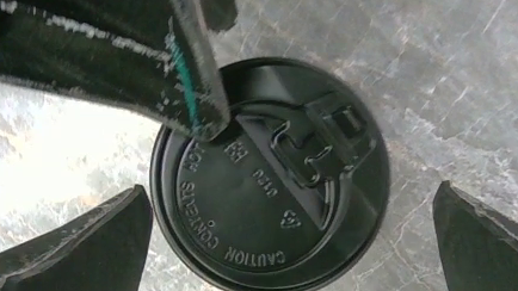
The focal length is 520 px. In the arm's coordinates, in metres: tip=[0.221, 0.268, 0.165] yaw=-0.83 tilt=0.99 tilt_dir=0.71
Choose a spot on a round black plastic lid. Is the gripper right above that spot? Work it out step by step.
Round black plastic lid: at (269, 194)
Spot straight below the gripper: (288, 197)
Gap right in the picture ≈ -0.007 m
Gap up in the picture ≈ 0.001 m
Picture right, in the arm's axes = (cos(yaw), sin(yaw)) = (cos(-0.83), sin(-0.83)) = (0.675, -0.738)
Picture up, in the arm's axes = (-sin(yaw), cos(yaw)) = (0.738, 0.675)
Move = gap right × picture right + gap up × picture up = -0.007 × (0.675, -0.738) + 0.001 × (0.738, 0.675) = (-0.004, 0.006) m
Target = tip + move = (0.221, 0.268) + (-0.004, 0.006) = (0.217, 0.274) m
Length of the move = √((-0.004)² + 0.006²) = 0.007 m
Lined up (within 0.02 m)? 0.007 < 0.02, so yes
